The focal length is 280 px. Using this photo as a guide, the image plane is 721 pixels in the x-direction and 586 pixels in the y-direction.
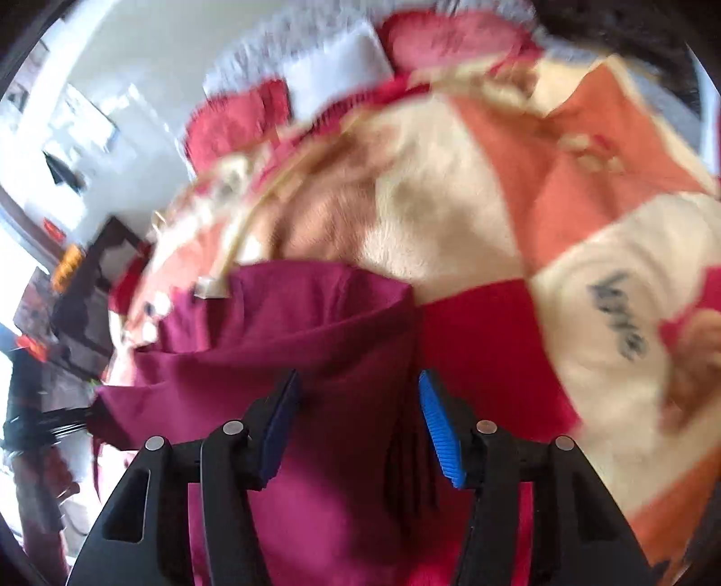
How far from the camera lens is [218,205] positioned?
1.140 feet

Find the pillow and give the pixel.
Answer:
(338, 68)

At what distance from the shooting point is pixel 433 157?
195mm

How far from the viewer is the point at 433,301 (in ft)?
0.513

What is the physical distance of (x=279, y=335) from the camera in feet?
0.651

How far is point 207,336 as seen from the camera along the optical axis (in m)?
0.231

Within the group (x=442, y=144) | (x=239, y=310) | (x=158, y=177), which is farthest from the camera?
(x=158, y=177)

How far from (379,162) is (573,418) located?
22.4cm

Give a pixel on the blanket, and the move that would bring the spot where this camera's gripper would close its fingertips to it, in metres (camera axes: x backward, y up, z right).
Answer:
[586, 226], offset (-0.001, 0.086, 0.143)

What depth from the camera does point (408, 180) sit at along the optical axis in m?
0.191

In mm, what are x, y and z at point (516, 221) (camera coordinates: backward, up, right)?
(-166, 56, 108)

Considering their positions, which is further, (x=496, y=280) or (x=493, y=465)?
(x=496, y=280)

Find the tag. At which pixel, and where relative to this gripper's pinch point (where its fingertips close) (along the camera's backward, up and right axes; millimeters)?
[210,289], offset (-105, 49, -144)

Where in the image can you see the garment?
(293,343)

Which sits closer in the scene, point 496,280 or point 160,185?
point 496,280

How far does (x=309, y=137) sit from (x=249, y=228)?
166 millimetres

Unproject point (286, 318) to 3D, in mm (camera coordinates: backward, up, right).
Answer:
(-197, -11, -54)

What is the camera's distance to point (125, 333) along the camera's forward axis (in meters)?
0.392

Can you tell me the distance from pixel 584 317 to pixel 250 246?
0.267m

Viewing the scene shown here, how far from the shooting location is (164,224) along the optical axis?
46.5 centimetres

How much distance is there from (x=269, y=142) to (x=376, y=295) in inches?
17.98
